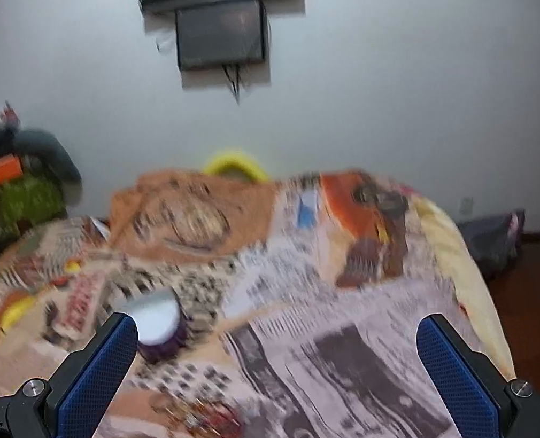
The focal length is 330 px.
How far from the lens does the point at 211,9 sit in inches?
48.23

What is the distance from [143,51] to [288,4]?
28.54 inches

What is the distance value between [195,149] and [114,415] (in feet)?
4.753

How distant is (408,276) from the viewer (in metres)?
0.551

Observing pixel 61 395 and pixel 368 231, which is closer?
pixel 61 395

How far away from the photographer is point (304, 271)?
0.483 meters

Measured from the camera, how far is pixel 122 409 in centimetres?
23.3

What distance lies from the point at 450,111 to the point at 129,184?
1694 mm

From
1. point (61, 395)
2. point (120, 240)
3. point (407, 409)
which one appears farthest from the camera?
point (120, 240)

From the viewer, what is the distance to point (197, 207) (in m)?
0.764

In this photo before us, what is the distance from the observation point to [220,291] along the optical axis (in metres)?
0.448

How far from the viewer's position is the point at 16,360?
1.002 feet

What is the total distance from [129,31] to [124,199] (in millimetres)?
1117

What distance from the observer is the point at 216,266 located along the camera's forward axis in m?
0.504

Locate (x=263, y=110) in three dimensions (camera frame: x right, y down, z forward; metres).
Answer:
(-0.032, -0.499, 1.470)

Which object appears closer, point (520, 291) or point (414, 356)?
point (414, 356)

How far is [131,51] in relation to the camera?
1383 mm

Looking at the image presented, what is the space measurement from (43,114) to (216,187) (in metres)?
1.445

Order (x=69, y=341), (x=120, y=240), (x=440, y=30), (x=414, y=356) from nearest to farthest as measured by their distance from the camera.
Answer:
(x=414, y=356) < (x=69, y=341) < (x=120, y=240) < (x=440, y=30)

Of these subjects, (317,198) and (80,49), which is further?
(80,49)

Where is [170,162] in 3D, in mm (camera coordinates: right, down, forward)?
(-499, -287, 1597)

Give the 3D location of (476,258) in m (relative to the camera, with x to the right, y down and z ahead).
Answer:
(0.991, 0.185, 1.361)

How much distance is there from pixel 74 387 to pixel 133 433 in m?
0.192
